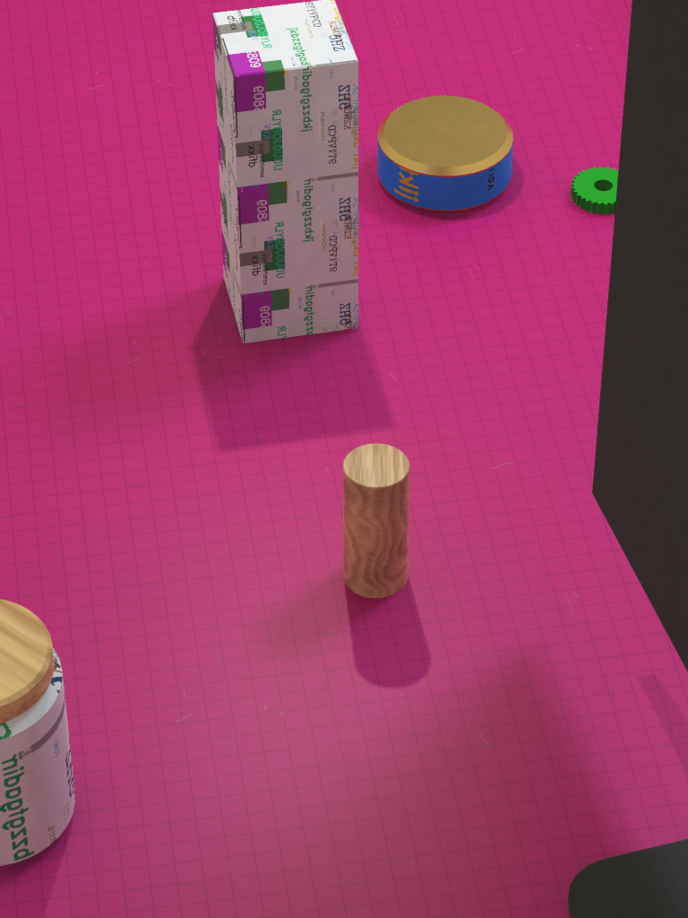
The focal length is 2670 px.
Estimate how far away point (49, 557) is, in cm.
143.5
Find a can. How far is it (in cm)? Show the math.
Position in the image: (444, 153)
Edge pixels: (377, 154), (511, 154)
Span in pixels = 511 - 377 = 134 px
True span ≈ 8.4 cm
Distance = focal length × true span / span in pixels = 2670 × 8.4 / 134 = 167.4 cm
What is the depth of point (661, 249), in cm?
119.1
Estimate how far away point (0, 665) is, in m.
1.221
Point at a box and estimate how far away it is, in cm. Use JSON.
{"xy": [288, 168], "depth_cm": 149.0}
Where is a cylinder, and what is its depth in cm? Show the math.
Position in the image: (375, 520)
Edge pixels: (343, 520), (408, 520)
Span in pixels = 408 - 343 = 65 px
True span ≈ 3.3 cm
Distance = focal length × true span / span in pixels = 2670 × 3.3 / 65 = 135.6 cm
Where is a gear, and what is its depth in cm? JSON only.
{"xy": [592, 187], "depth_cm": 166.8}
